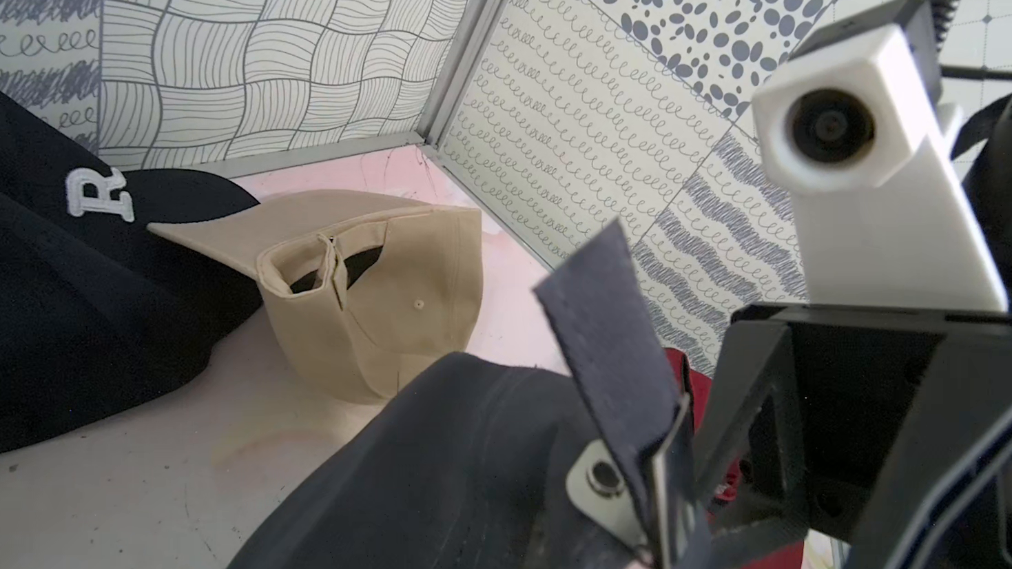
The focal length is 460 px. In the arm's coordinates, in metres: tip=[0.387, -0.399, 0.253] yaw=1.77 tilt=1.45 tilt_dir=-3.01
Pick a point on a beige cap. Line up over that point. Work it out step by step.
Beige cap: at (376, 280)
Where the gripper would land: (564, 535)
Error right in the picture ≈ -0.072 m
Error up in the picture ≈ 0.263 m
Picture right, in the arm's axes = (cos(yaw), sin(yaw)) = (cos(1.77), sin(1.77)) = (-0.198, 0.980)
Picture up, in the arm's axes = (-sin(yaw), cos(yaw)) = (-0.980, -0.198)
Move = error right × picture right + error up × picture up = -0.072 × (-0.198, 0.980) + 0.263 × (-0.980, -0.198) = (-0.243, -0.123) m
New position = tip + move = (0.387, -0.399) + (-0.243, -0.123) = (0.144, -0.522) m
Length of the move = √((-0.243)² + (-0.123)²) = 0.272 m
Lined up before moving (within 0.02 m)? 0.272 ≥ 0.02, so no
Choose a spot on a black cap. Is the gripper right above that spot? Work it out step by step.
Black cap: at (20, 264)
Where the gripper would land: (564, 535)
Error right in the picture ≈ -0.209 m
Error up in the picture ≈ 0.129 m
Picture right, in the arm's axes = (cos(yaw), sin(yaw)) = (cos(1.77), sin(1.77)) = (-0.198, 0.980)
Picture up, in the arm's axes = (-sin(yaw), cos(yaw)) = (-0.980, -0.198)
Move = error right × picture right + error up × picture up = -0.209 × (-0.198, 0.980) + 0.129 × (-0.980, -0.198) = (-0.085, -0.230) m
New position = tip + move = (0.387, -0.399) + (-0.085, -0.230) = (0.302, -0.629) m
Length of the move = √((-0.085)² + (-0.230)²) = 0.245 m
Lined up (within 0.02 m)? 0.245 ≥ 0.02, so no
